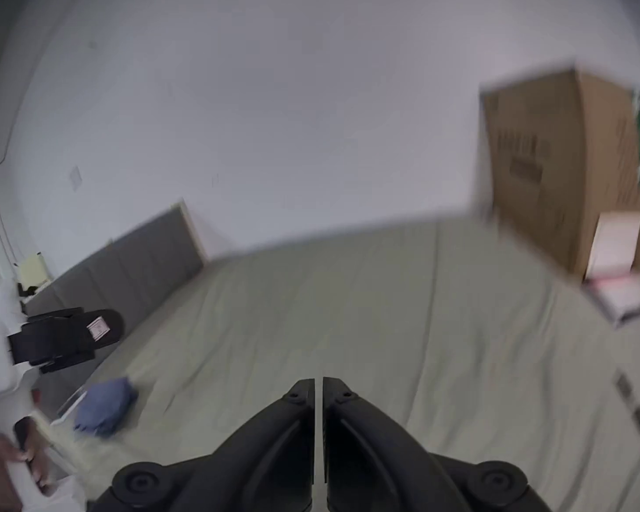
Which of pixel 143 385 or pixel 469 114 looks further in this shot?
pixel 469 114

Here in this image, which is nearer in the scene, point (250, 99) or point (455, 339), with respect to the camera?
point (455, 339)

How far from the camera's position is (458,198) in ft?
3.166

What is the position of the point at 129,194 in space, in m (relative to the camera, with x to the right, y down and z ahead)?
(-1.239, -0.433, 1.298)

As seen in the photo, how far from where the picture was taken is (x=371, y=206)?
42.12 inches

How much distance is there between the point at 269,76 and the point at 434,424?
1.242 m

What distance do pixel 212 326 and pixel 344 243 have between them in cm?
57.1

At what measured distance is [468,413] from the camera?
271mm

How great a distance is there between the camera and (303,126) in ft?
3.183

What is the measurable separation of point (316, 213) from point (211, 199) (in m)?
0.565

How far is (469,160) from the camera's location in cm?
88.3

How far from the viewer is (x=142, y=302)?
0.892 m

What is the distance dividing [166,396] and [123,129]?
1.542 meters

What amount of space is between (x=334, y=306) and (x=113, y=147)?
5.601 feet

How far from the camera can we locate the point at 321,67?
0.837 m

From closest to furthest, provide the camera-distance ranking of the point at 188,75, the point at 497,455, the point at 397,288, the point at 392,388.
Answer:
the point at 497,455 < the point at 392,388 < the point at 397,288 < the point at 188,75

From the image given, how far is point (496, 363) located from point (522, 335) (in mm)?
92

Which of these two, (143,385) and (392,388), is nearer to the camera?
(392,388)

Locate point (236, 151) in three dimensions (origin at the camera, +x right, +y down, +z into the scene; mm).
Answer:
(-389, -497, 1074)

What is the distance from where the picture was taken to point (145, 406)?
1.399ft

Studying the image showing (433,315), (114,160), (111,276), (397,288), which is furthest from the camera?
(114,160)

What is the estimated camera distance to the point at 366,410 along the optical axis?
0.074 m

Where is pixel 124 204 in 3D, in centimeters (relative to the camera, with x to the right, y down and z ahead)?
(-132.0, -38.7, 133.9)
